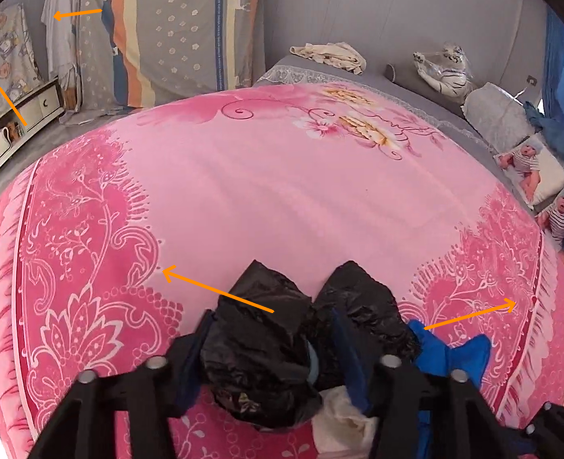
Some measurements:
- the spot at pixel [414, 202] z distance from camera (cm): 21.4
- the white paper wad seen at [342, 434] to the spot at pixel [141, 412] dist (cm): 6.9
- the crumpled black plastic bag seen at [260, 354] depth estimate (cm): 8.6
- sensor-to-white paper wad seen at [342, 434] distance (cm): 6.6
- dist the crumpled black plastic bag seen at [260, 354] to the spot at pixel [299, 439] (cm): 5.2
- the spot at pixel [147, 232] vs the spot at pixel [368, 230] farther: spot at pixel [368, 230]
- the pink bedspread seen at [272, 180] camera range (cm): 19.9
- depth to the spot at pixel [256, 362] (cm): 8.2
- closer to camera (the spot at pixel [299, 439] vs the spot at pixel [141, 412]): spot at pixel [141, 412]
